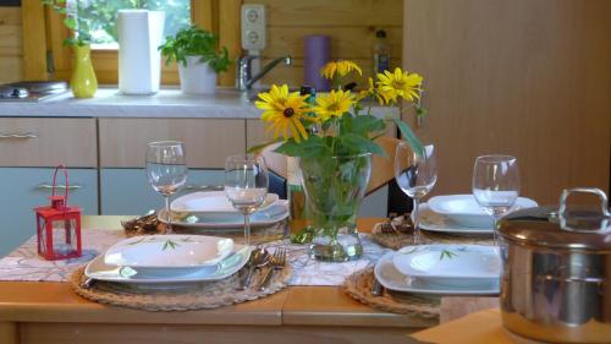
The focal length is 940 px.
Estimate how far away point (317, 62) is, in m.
3.62
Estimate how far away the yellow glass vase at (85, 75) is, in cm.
344.3
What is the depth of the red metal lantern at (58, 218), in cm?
174.2
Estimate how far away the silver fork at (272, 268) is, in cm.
164.6
